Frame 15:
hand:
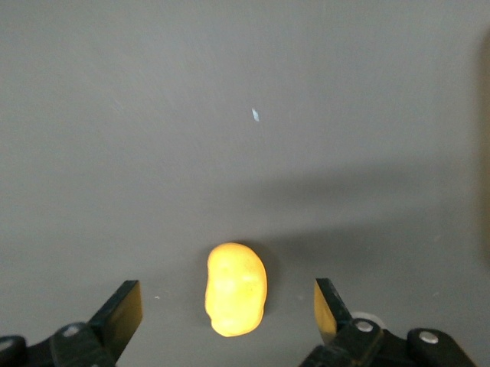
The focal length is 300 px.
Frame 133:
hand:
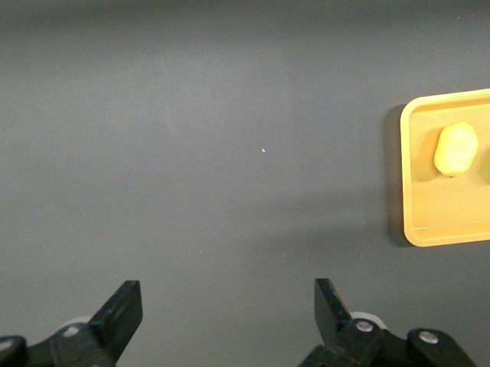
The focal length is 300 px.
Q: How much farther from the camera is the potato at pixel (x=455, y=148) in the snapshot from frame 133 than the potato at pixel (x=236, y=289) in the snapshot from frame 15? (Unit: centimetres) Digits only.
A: 20.3
